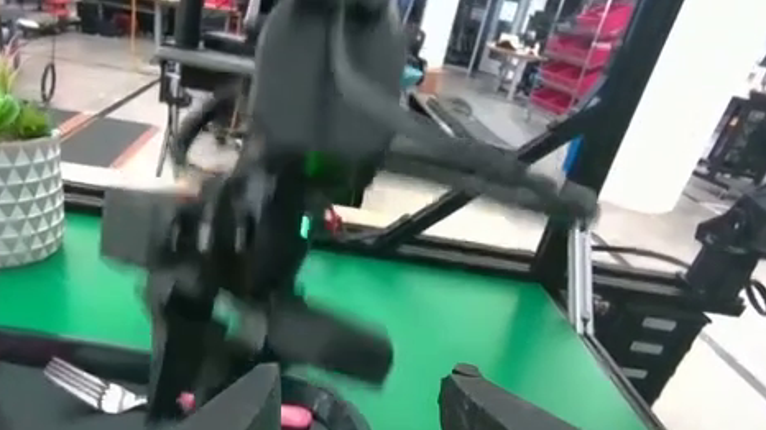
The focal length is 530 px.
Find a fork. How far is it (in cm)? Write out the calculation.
Pixel: (101, 394)
Opposite edges: (44, 369), (133, 408)
Size in pixels = √((133 − 44)² + (408 − 369)²) = 97 px
Physical size ≈ 7.8 cm
Depth = focal length × physical size / size in pixels = 530 × 7.8 / 97 = 42.6 cm
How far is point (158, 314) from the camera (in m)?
0.253
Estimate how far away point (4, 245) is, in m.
0.574
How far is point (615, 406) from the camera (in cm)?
51.6
